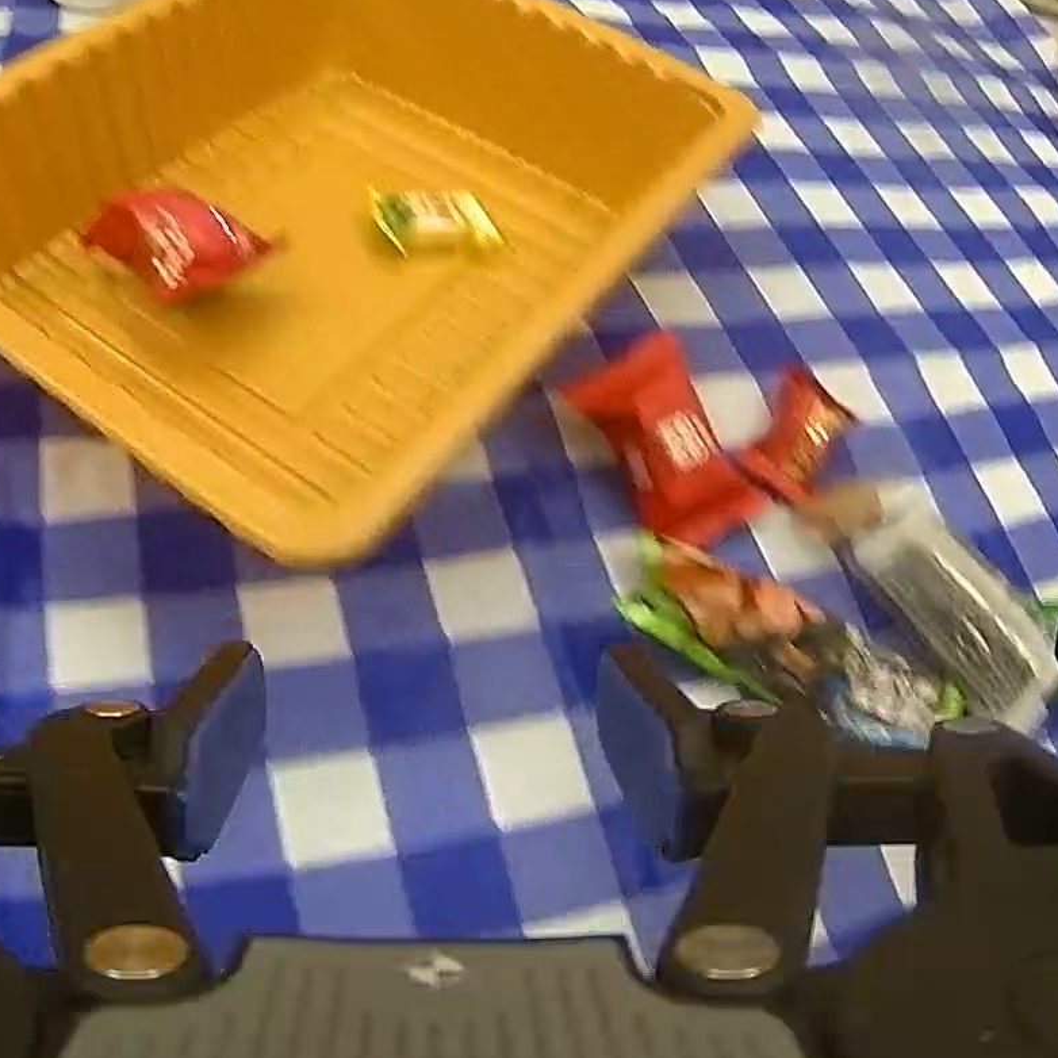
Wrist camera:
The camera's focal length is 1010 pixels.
Which vertical line of a 3x3 composition grid lies closer to the orange tray at (341, 58): left or right?
A: left
B: right
-> A
Suppose a fan blew on the red snack packet at (169, 236) from the side that faces away from the centre of the picture. Which way would it get pushed, left or right?
A: left
B: right
-> B
